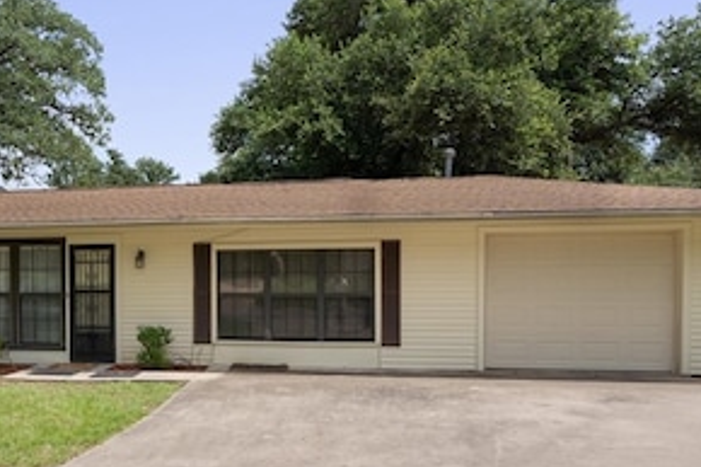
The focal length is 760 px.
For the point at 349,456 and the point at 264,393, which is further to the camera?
the point at 264,393

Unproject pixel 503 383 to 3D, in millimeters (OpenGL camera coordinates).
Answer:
(1900, -1956, -10321)

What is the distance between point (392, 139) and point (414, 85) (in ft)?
5.20

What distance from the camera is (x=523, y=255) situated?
1195 centimetres

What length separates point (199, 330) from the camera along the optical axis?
37.1 ft

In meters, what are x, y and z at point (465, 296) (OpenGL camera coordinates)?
(1.56, -0.92, -11.44)

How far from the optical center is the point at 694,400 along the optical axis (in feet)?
30.6

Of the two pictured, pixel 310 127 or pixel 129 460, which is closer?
pixel 129 460

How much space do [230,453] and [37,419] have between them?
2.20 meters

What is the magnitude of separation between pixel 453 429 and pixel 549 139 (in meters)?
14.7

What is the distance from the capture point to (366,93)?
68.5 ft

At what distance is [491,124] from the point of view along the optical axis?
781 inches

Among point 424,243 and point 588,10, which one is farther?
point 588,10

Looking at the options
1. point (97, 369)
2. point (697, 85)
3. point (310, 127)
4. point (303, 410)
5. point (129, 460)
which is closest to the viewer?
point (129, 460)

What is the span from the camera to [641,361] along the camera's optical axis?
39.0 ft

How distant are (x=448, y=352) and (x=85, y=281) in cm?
562

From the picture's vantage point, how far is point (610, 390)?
32.6 feet

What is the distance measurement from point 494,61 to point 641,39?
5.95 m

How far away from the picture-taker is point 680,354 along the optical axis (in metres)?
11.5

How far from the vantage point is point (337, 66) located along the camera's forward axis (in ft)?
70.0

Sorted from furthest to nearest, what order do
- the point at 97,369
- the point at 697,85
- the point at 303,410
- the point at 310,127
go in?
the point at 697,85 → the point at 310,127 → the point at 97,369 → the point at 303,410

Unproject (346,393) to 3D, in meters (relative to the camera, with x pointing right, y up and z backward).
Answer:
(-0.08, -1.94, -9.26)

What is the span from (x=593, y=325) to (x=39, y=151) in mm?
18136
